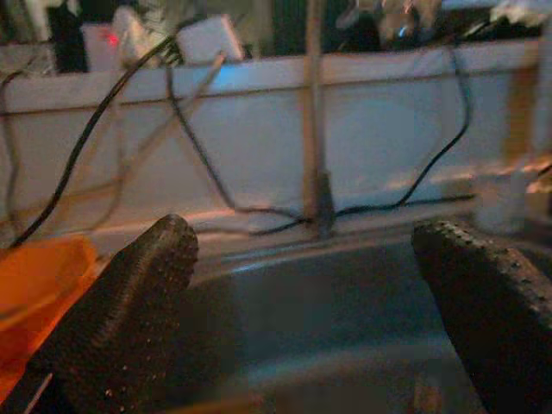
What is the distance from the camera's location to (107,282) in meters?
0.07

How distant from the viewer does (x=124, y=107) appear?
41.0 cm

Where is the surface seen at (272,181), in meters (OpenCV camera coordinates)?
(-0.006, -0.043, 0.491)

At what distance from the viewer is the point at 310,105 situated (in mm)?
449

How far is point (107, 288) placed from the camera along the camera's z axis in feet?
0.22

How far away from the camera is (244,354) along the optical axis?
441mm

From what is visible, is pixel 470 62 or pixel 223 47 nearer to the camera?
pixel 223 47

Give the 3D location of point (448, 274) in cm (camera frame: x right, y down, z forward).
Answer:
(4.2, 1.5, 8.5)

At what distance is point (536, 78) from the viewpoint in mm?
519

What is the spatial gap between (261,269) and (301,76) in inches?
9.92

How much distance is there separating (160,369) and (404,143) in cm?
51.7

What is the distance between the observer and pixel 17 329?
26.5cm

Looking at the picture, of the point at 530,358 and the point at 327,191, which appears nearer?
the point at 530,358

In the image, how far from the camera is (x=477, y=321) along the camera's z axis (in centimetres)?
7.4

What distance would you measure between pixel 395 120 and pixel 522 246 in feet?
0.76

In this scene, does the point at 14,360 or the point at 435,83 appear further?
the point at 435,83

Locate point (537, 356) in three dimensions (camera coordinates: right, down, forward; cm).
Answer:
(4.5, 2.4, 5.9)

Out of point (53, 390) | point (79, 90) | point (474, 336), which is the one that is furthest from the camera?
point (79, 90)

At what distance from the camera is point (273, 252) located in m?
0.45

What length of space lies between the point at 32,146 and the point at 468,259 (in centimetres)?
47.6

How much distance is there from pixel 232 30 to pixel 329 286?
335mm

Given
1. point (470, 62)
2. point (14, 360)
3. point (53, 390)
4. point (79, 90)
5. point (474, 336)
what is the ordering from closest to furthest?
1. point (53, 390)
2. point (474, 336)
3. point (14, 360)
4. point (79, 90)
5. point (470, 62)

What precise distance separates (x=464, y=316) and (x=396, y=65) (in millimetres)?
468
